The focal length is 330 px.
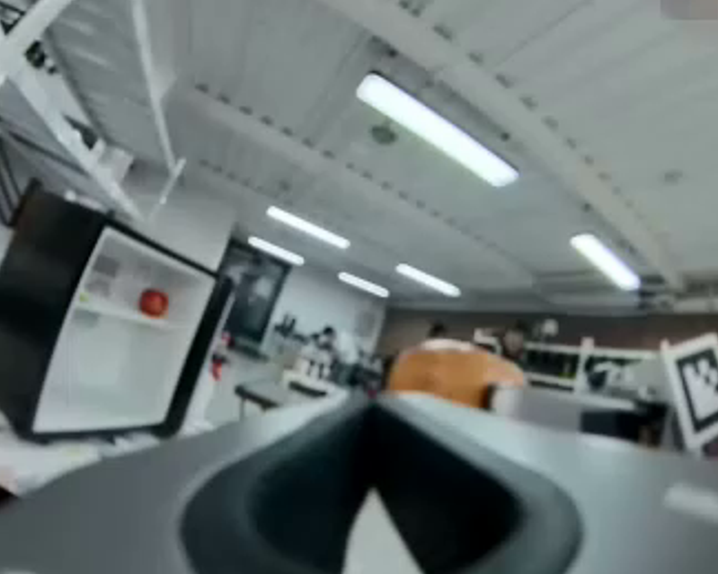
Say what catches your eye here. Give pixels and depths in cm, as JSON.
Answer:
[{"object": "fridge", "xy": [87, 329], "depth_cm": 74.8}]

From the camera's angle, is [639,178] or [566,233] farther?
[566,233]

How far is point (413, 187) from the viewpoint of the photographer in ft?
10.981

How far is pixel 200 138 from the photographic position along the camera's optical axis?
366.3 cm

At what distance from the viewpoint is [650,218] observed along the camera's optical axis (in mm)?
2385

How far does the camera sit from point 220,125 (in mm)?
3194

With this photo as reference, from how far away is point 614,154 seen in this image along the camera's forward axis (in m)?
1.874

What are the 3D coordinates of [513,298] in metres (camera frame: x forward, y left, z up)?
(5.224, -2.516, -0.230)

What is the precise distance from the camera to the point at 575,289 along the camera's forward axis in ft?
13.261

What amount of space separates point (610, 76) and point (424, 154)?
1611mm

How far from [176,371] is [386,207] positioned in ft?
10.353

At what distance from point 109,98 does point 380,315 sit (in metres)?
5.378

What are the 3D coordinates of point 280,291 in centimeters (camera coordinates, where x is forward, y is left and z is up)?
(534.1, 126.4, -8.6)

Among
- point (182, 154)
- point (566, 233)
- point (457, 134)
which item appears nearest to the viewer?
point (457, 134)

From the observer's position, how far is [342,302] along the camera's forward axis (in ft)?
19.087

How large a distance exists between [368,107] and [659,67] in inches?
76.82

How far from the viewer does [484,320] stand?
5.615 metres

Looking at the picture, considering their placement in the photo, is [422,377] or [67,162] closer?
[422,377]
